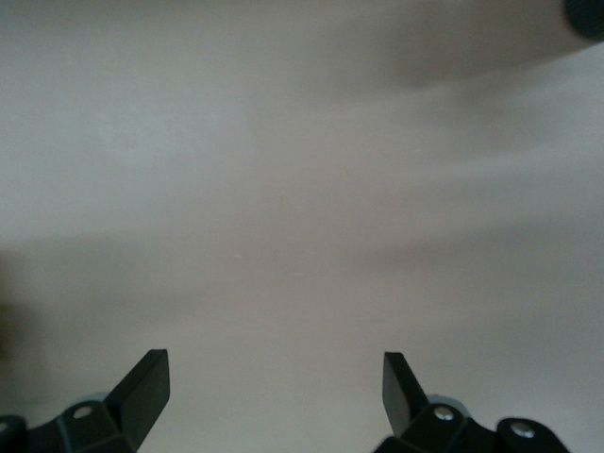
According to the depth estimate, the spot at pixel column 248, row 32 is 18.0 inches from the camera.
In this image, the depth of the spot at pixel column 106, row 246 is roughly 20.7 inches.
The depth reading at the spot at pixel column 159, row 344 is 22.0 inches.
